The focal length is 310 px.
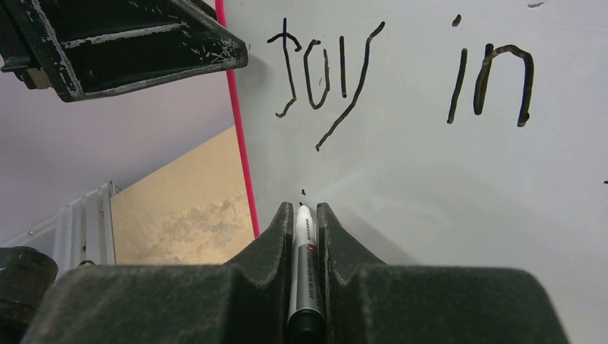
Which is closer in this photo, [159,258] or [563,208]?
[563,208]

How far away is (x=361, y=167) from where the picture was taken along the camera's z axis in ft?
0.568

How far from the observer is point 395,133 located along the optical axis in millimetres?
154

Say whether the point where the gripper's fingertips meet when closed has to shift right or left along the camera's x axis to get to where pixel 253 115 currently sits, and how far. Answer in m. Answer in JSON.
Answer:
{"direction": "left", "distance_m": 0.035}

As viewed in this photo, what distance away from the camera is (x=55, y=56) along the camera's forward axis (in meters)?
0.127

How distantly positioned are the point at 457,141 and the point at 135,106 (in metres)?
0.527

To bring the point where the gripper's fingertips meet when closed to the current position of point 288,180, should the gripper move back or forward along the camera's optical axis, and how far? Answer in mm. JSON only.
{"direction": "forward", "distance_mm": 63}

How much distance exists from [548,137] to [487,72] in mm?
34

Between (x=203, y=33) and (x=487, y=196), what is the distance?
0.155m

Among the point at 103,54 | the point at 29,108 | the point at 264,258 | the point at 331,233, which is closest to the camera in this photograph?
the point at 264,258

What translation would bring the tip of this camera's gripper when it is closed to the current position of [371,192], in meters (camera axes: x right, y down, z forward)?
(0.037, -0.017, 0.028)

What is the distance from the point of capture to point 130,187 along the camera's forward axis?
1.782 feet

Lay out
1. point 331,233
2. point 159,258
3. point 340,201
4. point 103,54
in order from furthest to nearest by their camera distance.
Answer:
point 159,258 > point 340,201 > point 103,54 > point 331,233

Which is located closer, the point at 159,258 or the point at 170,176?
the point at 159,258

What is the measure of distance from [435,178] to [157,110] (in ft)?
1.696

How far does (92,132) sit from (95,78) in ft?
1.459

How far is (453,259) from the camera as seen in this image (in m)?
0.163

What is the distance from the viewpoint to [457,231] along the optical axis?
156 millimetres

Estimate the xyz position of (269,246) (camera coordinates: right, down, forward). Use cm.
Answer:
(-1.3, 2.3, 10.1)

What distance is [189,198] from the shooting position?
476 mm

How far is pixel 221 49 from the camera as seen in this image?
159 mm

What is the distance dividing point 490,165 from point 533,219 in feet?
0.097

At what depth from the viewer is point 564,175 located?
0.121 meters

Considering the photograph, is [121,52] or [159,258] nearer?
[121,52]

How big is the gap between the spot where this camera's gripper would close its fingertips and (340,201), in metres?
0.050

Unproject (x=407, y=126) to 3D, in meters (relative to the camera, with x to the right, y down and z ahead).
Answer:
(0.047, -0.024, 0.149)

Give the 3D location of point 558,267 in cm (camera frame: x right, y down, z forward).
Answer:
(11.0, 4.0, 13.5)
